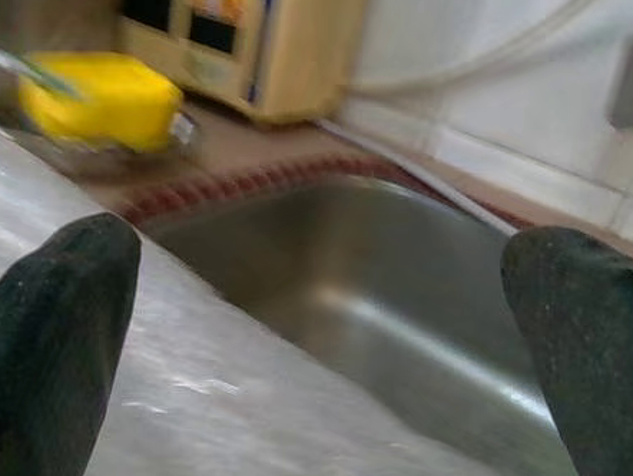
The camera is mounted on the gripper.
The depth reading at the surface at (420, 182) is 21.9 in.
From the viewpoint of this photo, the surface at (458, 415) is 19.9 in away.
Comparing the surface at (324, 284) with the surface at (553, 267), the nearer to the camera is the surface at (553, 267).
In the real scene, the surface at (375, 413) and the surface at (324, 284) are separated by 14.9 in, point to point.
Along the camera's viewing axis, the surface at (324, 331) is 22.0 in out.
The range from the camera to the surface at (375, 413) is 7.9 in.
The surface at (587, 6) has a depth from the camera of 20.0 in.
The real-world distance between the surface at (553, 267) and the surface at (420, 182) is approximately 18.7 in.
